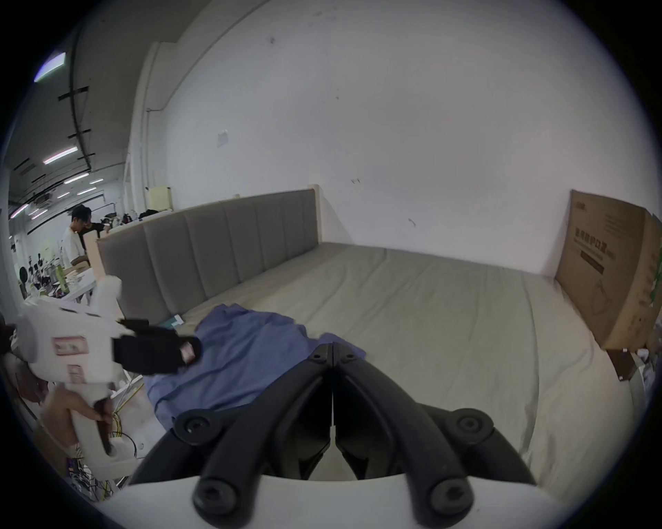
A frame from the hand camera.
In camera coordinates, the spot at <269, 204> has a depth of 86.7 centimetres.
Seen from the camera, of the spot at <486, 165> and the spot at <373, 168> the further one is the spot at <373, 168>.
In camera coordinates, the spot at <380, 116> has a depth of 83.8 centimetres.
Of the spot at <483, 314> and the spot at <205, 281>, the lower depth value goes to the spot at <483, 314>.
